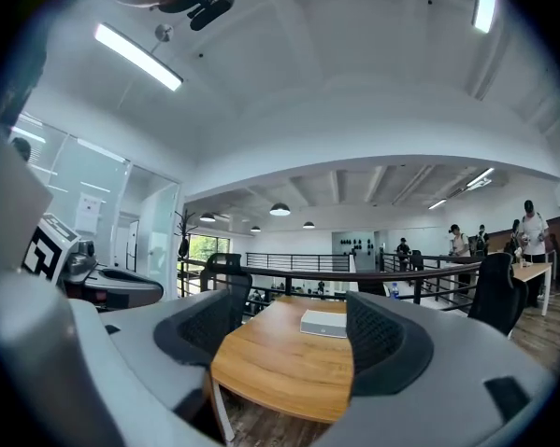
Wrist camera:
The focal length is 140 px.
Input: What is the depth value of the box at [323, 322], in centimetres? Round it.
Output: 64 cm
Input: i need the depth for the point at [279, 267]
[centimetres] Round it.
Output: 707 cm
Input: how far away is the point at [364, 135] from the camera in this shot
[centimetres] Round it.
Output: 129 cm
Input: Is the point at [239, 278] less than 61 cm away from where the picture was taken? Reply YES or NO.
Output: NO
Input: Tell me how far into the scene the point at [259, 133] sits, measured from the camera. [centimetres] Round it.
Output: 195 cm
